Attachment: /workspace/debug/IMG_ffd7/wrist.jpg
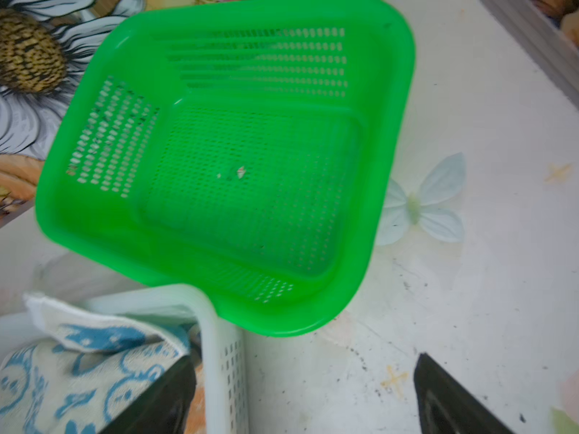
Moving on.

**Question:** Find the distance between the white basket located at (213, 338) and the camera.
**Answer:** 17.5 centimetres

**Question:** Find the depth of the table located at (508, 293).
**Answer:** 19.7 centimetres

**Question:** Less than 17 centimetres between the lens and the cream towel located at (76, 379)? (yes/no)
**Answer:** No

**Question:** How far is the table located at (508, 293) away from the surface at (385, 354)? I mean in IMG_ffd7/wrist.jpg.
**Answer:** 11.8 centimetres

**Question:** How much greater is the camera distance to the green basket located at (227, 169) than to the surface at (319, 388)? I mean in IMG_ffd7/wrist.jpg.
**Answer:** 10.5 centimetres

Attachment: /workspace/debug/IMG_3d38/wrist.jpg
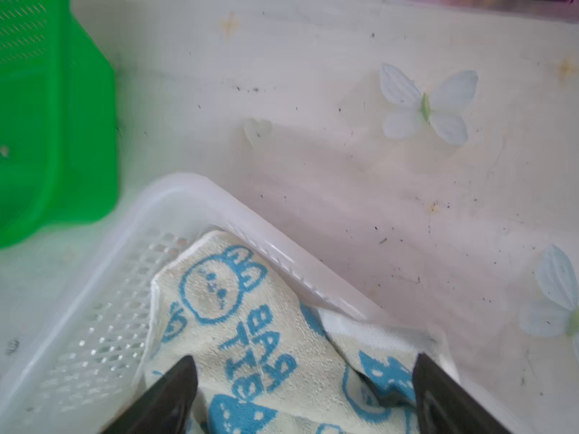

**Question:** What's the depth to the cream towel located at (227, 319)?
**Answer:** 18.7 centimetres

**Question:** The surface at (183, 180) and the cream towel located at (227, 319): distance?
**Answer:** 10.1 centimetres

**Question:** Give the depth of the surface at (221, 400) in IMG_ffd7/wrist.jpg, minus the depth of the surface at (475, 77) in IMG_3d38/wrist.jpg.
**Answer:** -8.9 centimetres

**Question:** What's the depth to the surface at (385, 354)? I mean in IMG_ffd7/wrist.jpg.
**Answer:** 21.8 centimetres

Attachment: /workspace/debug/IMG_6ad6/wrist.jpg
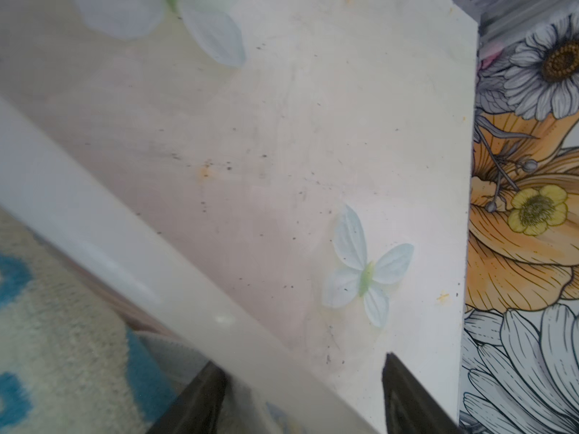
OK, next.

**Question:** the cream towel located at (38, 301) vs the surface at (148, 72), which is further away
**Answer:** The surface at (148, 72)

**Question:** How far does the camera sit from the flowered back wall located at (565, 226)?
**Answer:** 26.8 centimetres

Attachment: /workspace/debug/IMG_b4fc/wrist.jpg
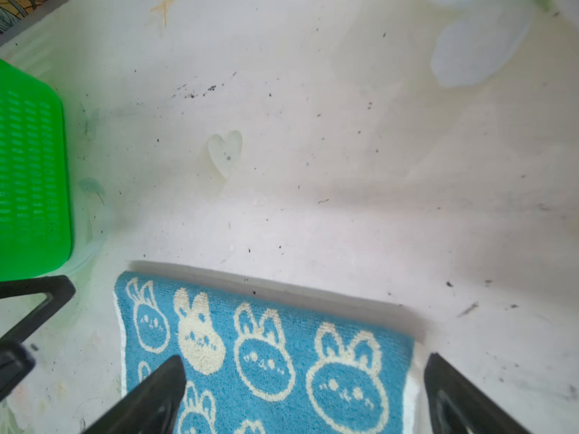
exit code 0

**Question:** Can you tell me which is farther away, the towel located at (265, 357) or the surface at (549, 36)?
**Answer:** The towel located at (265, 357)

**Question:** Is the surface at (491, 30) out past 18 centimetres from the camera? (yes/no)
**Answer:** No

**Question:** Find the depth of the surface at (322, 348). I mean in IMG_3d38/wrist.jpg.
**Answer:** 16.2 centimetres

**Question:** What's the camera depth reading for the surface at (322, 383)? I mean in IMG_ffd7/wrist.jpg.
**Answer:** 23.1 centimetres

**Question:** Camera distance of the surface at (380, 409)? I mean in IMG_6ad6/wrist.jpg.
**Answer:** 22.7 centimetres

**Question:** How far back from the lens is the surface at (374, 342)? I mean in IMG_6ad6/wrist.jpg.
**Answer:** 22.4 centimetres

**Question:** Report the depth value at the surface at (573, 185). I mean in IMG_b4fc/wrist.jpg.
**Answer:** 9.8 centimetres

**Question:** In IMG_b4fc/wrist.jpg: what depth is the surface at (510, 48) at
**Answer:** 11.0 centimetres

